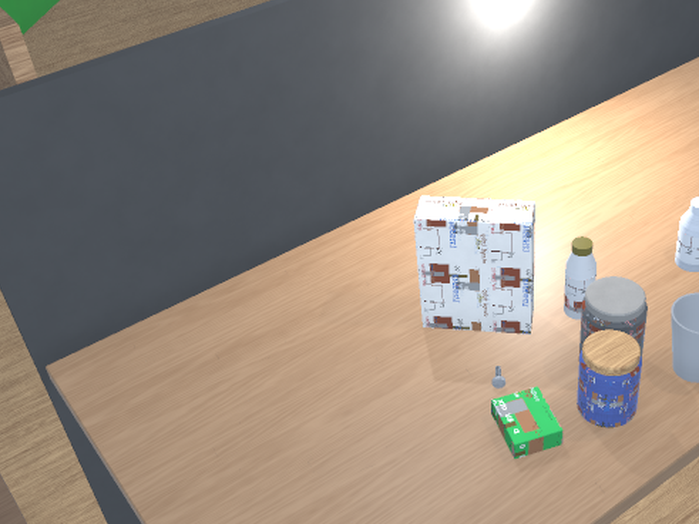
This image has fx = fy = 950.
<question>How far is the spot at pixel (608, 304) from me, looking through this camera in feet? Digits only.</question>
<answer>4.1</answer>
<question>How far is the jar at (608, 378) to the box at (527, 422) in feet? Digits only.</question>
<answer>0.4</answer>
<question>The spot at pixel (600, 333): less than 5 ft from camera? Reply YES or NO.</question>
<answer>YES</answer>
<question>Give me the depth of the bottle at (578, 275). (Unit: feet) Digits only.</question>
<answer>4.4</answer>
<question>Give me the depth of the box at (527, 422). (Unit: feet) Digits only.</question>
<answer>4.0</answer>
